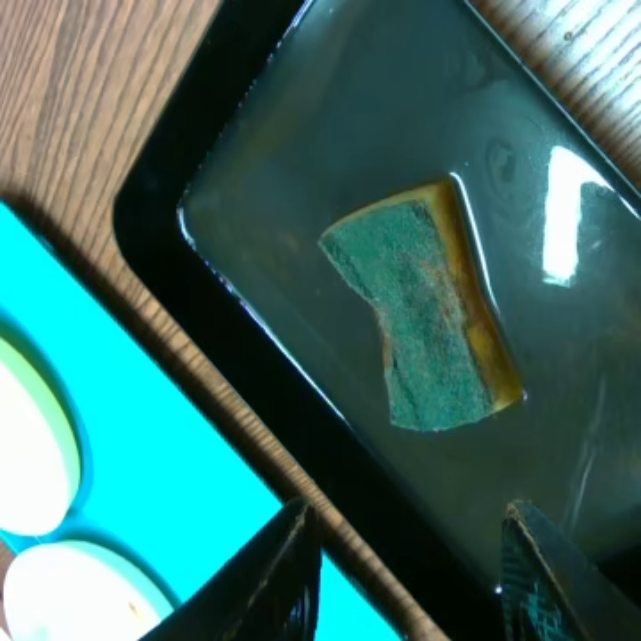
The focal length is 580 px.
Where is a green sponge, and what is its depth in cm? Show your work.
Location: (422, 321)
Opposite edges: (383, 200), (455, 425)
Size in pixels = √((455 − 383)² + (425 − 200)²) = 236 px
True size ≈ 9.3 cm
Depth = focal length × true size ÷ size in pixels = 580 × 9.3 ÷ 236 = 22.9 cm
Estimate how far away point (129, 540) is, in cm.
42.4
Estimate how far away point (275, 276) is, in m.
0.281
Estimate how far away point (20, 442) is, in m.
0.434
